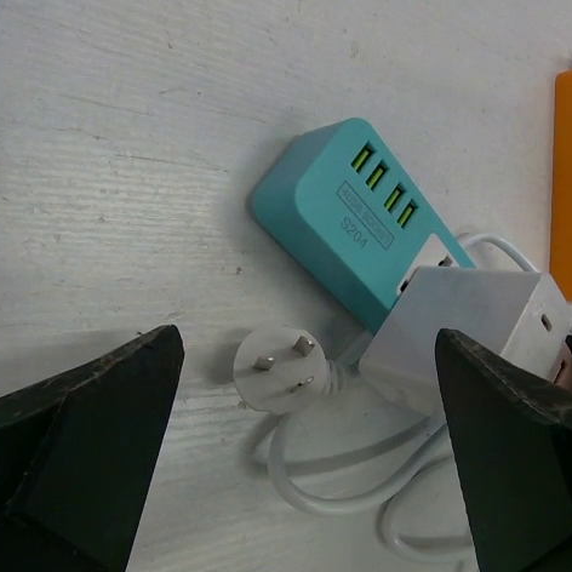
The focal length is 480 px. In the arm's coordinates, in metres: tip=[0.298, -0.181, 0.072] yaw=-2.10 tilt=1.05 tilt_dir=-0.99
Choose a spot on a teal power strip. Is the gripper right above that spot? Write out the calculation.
Teal power strip: at (337, 201)
Going straight down, the gripper lands at: (229, 327)
Offset right in the picture ≈ 0.026 m
Offset up in the picture ≈ 0.049 m
Picture right, in the arm's axes = (cos(yaw), sin(yaw)) = (cos(-2.10), sin(-2.10)) = (-0.505, -0.863)
Picture up, in the arm's axes = (-sin(yaw), cos(yaw)) = (0.863, -0.505)
Move = offset right * picture right + offset up * picture up = 0.026 * (-0.505, -0.863) + 0.049 * (0.863, -0.505) = (0.029, -0.047) m
Target = tip + move = (0.298, -0.181) + (0.029, -0.047) = (0.327, -0.228) m
Distance to move = sqrt(0.029^2 + (-0.047)^2) = 0.055 m
Lined up (within 0.02 m)? 0.055 >= 0.02, so no
